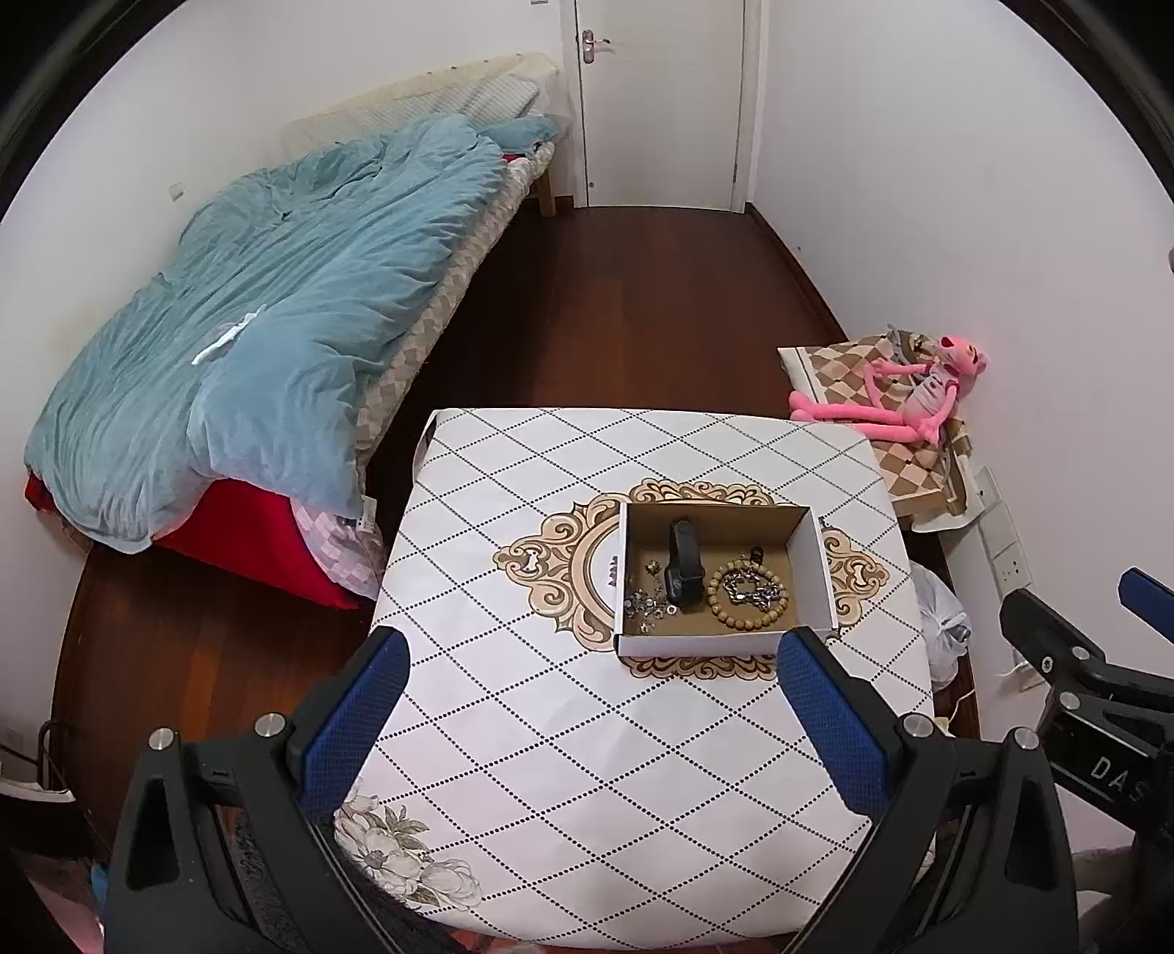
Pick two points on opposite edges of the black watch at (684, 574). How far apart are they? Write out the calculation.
Actual size ≈ 8.2 cm
Edge pixels: (684, 519), (684, 609)
Size in the image = 609 − 519 = 90 px
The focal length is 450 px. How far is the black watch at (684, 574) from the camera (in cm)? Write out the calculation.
Depth = focal length × actual size / size in the image = 450 × 8.2 / 90 = 41.0 cm
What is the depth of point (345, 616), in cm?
88.6
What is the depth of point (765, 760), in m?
0.32
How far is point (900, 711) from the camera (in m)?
0.33
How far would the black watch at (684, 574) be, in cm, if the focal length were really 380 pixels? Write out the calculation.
Depth = focal length × actual size / size in the image = 380 × 8.2 / 90 = 34.6 cm
